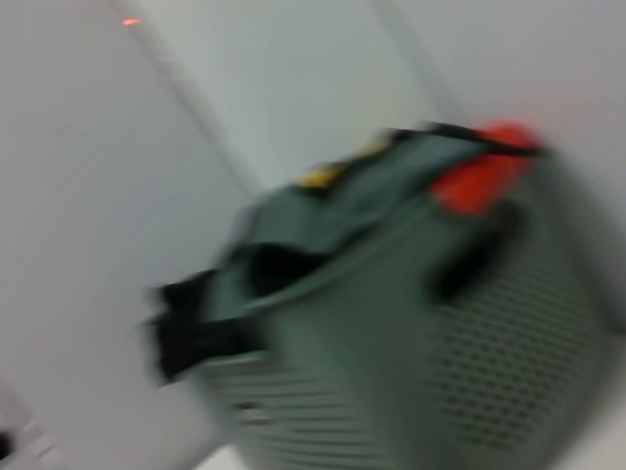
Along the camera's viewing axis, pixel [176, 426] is 82.5 cm out.
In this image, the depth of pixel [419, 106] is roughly 58.1 cm.
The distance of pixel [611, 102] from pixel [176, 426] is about 62.7 cm.
